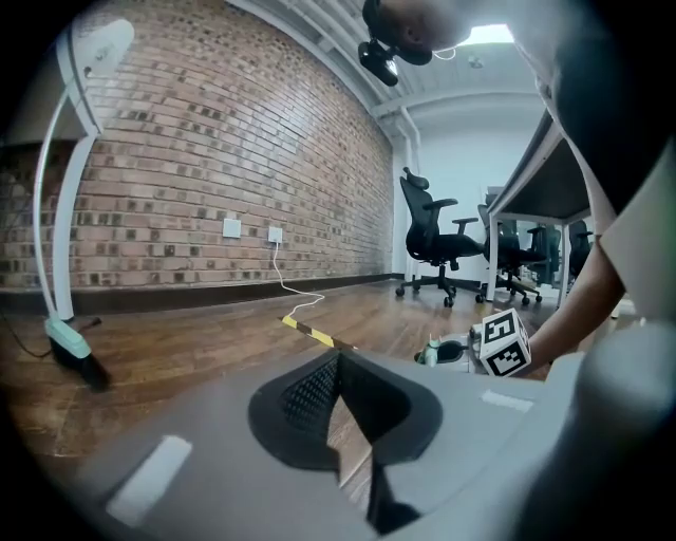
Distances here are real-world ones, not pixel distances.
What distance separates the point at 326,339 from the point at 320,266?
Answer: 79.7 centimetres
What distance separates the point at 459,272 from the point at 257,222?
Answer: 239.6 centimetres
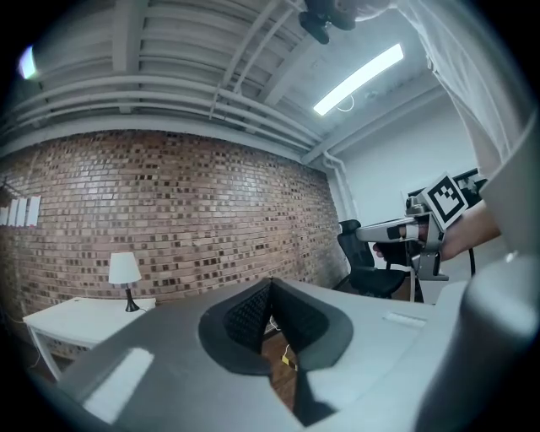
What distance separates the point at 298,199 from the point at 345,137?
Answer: 125.5 centimetres
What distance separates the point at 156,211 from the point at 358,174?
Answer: 294.6 centimetres
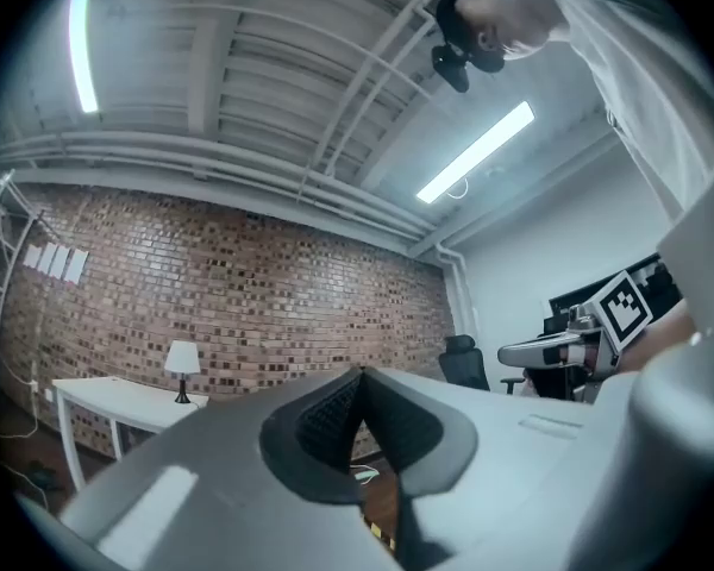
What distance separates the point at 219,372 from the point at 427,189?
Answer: 222.8 centimetres
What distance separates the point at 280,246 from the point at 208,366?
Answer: 116.2 centimetres
